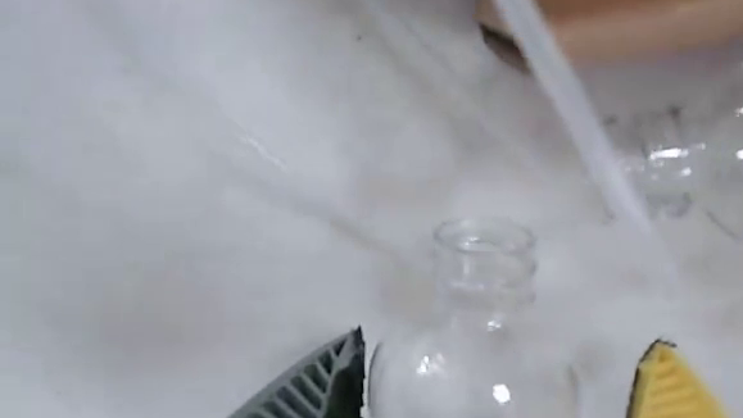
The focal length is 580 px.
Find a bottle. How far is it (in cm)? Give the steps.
Pixel: (471, 414)
Edge pixels: (368, 392), (575, 392)
Span in pixels = 575 − 368 = 207 px
Physical span ≈ 5.0 cm
Distance from the camera = focal length × physical span ÷ span in pixels = 580 × 5.0 ÷ 207 = 14.0 cm
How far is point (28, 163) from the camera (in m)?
0.125
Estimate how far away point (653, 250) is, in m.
0.131
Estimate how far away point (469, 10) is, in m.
0.113
